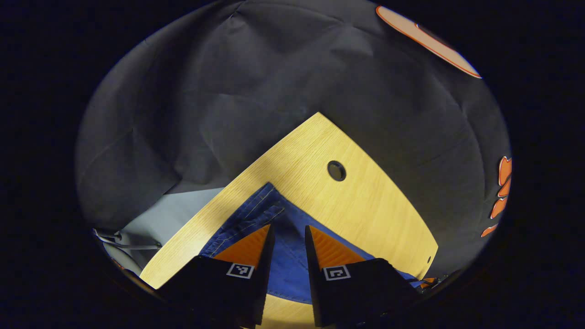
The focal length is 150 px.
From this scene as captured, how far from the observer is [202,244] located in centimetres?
18.4

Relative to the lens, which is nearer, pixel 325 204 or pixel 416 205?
pixel 325 204

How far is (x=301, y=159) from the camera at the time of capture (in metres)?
0.347

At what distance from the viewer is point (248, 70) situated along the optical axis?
33.6 cm

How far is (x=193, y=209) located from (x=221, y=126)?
2.425 feet

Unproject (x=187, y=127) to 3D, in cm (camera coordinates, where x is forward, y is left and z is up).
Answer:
(47.1, 44.2, 19.4)

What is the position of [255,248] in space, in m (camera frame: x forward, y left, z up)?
(0.097, 0.030, -0.072)

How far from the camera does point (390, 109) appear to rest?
261 millimetres

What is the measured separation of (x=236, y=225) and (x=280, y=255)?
0.102 meters

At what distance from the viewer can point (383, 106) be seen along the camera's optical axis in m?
0.268

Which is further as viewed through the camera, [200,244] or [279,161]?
[279,161]

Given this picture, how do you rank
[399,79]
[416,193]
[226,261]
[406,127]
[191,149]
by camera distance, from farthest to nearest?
[191,149] → [416,193] → [406,127] → [399,79] → [226,261]

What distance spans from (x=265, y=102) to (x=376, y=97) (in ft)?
1.143

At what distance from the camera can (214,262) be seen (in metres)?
0.062

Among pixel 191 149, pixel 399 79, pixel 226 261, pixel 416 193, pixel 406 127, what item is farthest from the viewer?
pixel 191 149

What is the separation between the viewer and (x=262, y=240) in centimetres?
11.4

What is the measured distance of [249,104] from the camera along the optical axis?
1.510 ft

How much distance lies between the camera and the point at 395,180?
1.398 ft

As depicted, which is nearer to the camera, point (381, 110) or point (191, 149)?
point (381, 110)

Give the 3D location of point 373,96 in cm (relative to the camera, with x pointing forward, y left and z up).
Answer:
(26.5, -18.6, 19.1)

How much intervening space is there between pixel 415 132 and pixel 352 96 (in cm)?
19.0

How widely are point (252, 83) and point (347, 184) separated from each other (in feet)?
1.483

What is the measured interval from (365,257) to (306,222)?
0.696 ft
